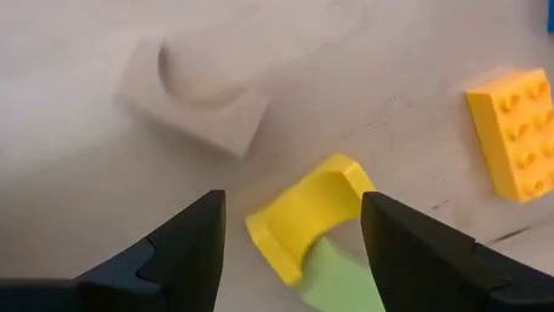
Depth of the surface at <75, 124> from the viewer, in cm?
17.9 cm

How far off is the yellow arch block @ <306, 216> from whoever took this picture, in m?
0.202 m

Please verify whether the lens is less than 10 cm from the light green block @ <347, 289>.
No

